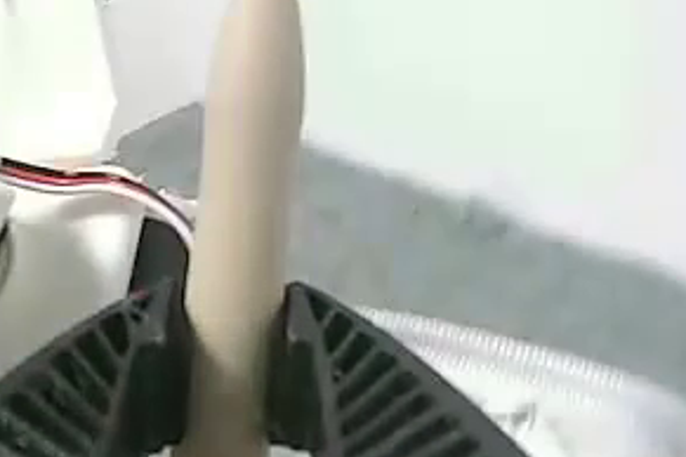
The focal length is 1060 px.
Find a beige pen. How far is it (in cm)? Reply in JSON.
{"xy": [251, 126], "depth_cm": 11.9}
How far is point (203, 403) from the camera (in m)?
0.123
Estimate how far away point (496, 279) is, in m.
0.557
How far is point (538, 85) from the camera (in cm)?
55.2
